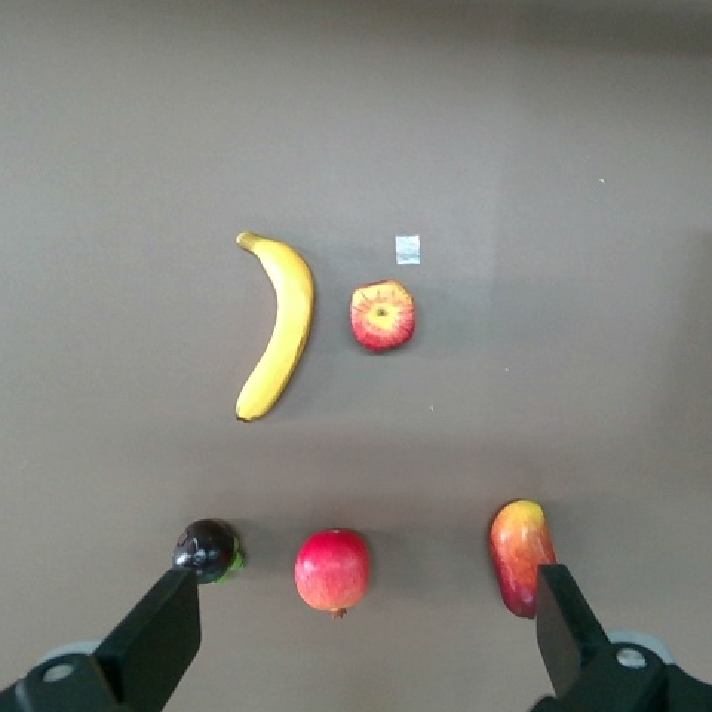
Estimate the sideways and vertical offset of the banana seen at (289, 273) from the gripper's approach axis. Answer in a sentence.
The sideways and vertical offset from the gripper's axis to the banana seen at (289, 273) is 10.8 cm to the left and 11.4 cm up.
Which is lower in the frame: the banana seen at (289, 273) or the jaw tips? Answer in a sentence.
In the frame, the jaw tips appear lower than the banana seen at (289, 273).
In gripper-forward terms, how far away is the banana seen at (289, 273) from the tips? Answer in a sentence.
Ignoring sideways offset, the banana seen at (289, 273) is ahead of the fingertips along the tool axis by 41.8 cm.
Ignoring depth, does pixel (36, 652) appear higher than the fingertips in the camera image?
No.
